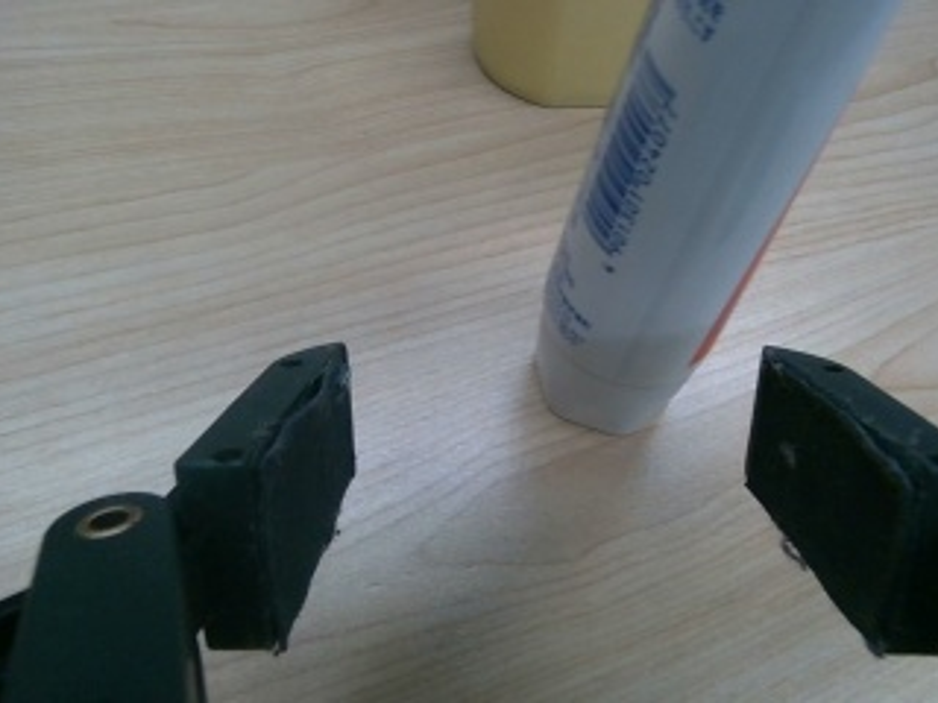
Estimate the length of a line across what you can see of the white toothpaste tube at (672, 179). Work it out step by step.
True span ≈ 3.0 cm
Opposite edges: (600, 143), (773, 230)
Span in pixels = √((773 - 600)² + (230 - 143)²) = 194 px
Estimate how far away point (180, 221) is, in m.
0.180
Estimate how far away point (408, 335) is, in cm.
16.6
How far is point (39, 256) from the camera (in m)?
0.167
